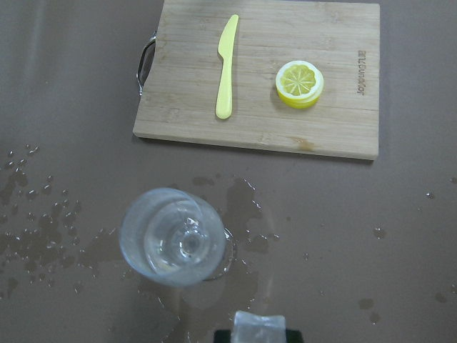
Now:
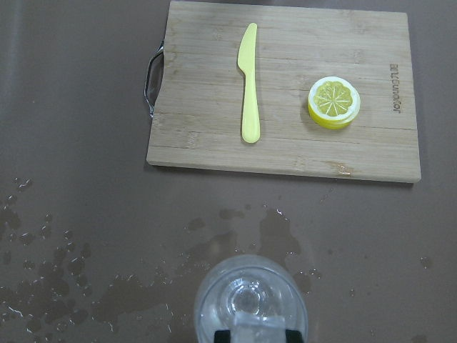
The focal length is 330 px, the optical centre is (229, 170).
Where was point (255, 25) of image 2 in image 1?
[236, 16]
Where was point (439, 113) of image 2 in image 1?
[405, 96]
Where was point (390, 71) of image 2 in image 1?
[358, 57]
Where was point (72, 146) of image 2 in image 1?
[74, 120]
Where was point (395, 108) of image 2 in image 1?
[359, 91]
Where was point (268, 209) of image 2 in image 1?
[236, 179]
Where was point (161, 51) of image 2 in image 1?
[154, 39]
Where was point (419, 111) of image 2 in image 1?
[385, 94]
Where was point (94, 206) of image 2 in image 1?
[88, 170]
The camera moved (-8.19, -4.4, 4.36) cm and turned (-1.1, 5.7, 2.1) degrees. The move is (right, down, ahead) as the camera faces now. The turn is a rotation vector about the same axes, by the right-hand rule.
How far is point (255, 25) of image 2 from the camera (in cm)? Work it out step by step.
Same point in image 1: (236, 16)
Lens distortion: small
With the camera's turn undone = (236, 16) rotated by (1.1, -5.7, -2.1) degrees = (197, 8)
Shift in x = 197 - 255 = -58 px
Pixels from centre = 197 - 229 = -32 px
Depth = (focal length * move right - pixels from centre * move ahead) / shift = (330 * (-8.19) - (-32) * 4.36) / (-58) = (-2702.7 - (-139.52)) / (-58) = -2563.18 / (-58) = 44.2 cm
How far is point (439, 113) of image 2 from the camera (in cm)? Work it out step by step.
Same point in image 1: (405, 96)
Lens distortion: small
With the camera's turn undone = (405, 96) rotated by (1.1, -5.7, -2.1) degrees = (363, 87)
Shift in x = 363 - 439 = -76 px
Pixels from centre = 363 - 229 = 134 px
Depth = (focal length * move right - pixels from centre * move ahead) / shift = (330 * (-8.19) - 134 * 4.36) / (-76) = (-2702.7 - 584.24) / (-76) = -3286.94 / (-76) = 43.2 cm
